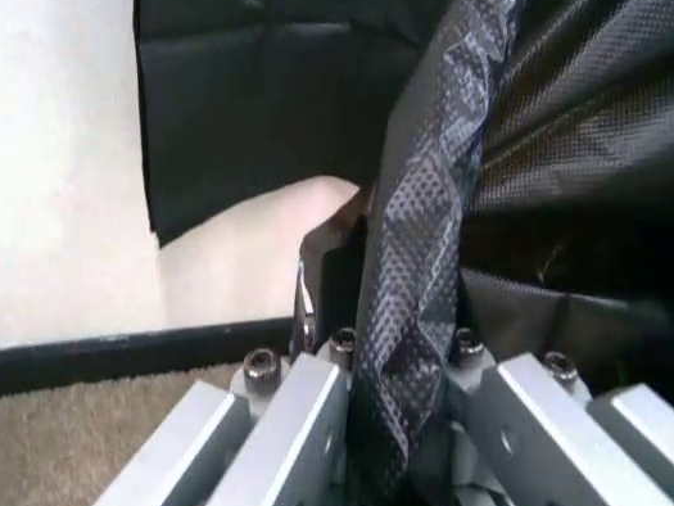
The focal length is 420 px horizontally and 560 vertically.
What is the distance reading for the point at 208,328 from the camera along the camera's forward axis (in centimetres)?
47.4

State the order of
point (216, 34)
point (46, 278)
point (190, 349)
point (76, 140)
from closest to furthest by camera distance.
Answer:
point (216, 34) < point (76, 140) < point (46, 278) < point (190, 349)

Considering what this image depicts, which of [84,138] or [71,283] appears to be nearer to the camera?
[84,138]

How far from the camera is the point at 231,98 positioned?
29.0 centimetres

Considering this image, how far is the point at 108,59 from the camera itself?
290 mm

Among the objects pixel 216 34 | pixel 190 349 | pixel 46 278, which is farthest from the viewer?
pixel 190 349

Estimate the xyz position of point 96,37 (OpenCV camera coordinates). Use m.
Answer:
(-0.162, -0.109, 0.279)

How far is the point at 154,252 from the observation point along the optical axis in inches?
15.53

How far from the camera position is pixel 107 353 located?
0.44m

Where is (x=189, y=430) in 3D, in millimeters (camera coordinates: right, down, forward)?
(-26, 24, 74)

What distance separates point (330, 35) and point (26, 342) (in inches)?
14.10

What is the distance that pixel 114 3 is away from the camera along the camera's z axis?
27.2 cm

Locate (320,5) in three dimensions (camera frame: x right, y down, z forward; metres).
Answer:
(-0.012, -0.134, 0.298)

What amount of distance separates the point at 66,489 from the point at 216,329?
17.5 centimetres

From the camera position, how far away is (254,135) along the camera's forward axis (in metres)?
0.32

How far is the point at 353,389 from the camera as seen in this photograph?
9.1 centimetres

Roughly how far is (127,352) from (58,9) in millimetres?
274

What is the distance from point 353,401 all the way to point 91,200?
33.2 cm

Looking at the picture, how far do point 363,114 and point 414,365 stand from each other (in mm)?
304

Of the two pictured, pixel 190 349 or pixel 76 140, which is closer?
pixel 76 140

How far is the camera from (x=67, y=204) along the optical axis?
13.33 inches

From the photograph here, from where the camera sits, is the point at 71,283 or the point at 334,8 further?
the point at 71,283

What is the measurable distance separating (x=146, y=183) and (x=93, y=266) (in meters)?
0.14
